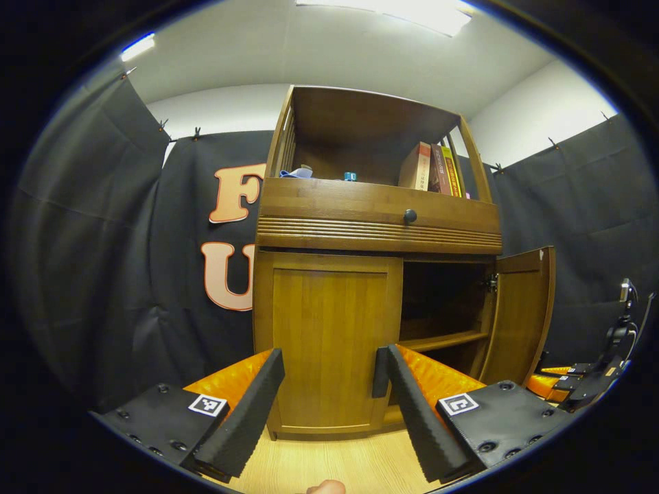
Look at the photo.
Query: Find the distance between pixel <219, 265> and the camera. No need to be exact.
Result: 85 centimetres.
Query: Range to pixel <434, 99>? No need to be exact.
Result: 159 centimetres.
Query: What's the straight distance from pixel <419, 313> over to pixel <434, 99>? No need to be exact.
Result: 233 centimetres.
